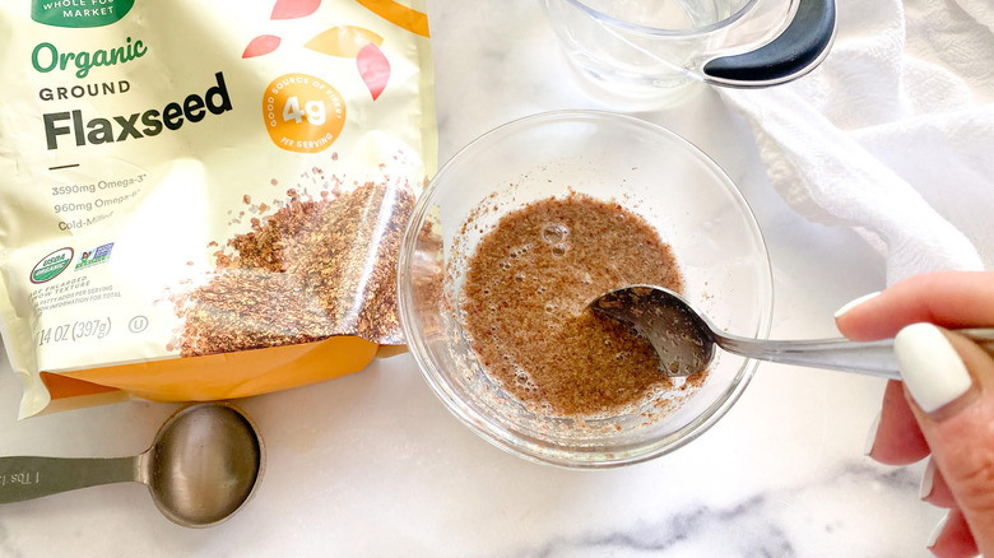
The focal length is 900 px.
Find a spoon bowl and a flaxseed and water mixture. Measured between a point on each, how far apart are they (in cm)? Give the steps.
Spoon bowl: at (203, 464), depth ~ 29.8 cm
Flaxseed and water mixture: at (554, 308), depth ~ 30.7 cm
Difference in the image plane ~ 12.8 cm
Depth difference = 30.7 - 29.8 = 0.9 cm
Straight-line distance = sqrt(difference in the image plane**2 + depth difference**2) = sqrt(12.8**2 + 0.9**2) = 12.8 cm
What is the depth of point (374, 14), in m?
0.311
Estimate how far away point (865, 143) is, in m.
0.313
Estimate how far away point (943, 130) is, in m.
0.305
